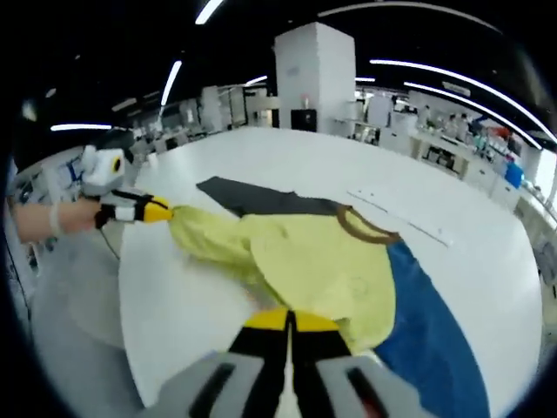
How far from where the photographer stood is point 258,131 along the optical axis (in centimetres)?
139.4

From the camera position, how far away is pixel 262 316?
0.313 ft

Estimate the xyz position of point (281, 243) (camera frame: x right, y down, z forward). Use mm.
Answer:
(-10, 35, 316)

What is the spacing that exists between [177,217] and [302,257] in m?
0.215

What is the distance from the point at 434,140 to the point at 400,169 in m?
2.137

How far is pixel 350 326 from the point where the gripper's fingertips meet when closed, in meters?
0.114

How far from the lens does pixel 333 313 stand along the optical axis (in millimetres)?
207

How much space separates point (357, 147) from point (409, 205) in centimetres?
57.6

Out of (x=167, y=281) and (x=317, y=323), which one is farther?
(x=167, y=281)

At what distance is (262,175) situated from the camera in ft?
1.889

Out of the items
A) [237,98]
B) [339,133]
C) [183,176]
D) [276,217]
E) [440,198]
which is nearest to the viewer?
[276,217]

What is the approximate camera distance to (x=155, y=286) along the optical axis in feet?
0.794

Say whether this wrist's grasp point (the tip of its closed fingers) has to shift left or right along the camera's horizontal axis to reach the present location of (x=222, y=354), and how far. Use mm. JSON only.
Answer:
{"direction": "left", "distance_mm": 37}

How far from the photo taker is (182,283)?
0.252 meters

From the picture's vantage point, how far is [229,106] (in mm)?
4856

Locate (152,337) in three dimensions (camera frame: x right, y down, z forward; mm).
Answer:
(-192, 163, 169)

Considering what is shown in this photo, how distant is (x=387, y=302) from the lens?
208 mm

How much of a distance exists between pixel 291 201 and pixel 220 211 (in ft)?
0.561

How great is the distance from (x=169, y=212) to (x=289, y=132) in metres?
1.209

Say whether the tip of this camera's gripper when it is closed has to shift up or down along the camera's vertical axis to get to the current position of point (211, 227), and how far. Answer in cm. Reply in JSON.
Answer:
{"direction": "up", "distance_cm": 4.9}

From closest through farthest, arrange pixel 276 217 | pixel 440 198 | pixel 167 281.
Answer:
pixel 167 281 → pixel 276 217 → pixel 440 198

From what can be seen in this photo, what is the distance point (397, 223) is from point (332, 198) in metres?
0.168

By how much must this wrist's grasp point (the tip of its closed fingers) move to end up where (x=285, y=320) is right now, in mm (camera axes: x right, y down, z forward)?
(-13, -1, -35)

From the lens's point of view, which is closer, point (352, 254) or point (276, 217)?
point (352, 254)

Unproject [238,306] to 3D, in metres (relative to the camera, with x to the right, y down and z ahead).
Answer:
(-0.067, 0.112, 0.224)

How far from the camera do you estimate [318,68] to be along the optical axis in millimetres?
1959

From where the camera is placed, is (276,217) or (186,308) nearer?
(186,308)
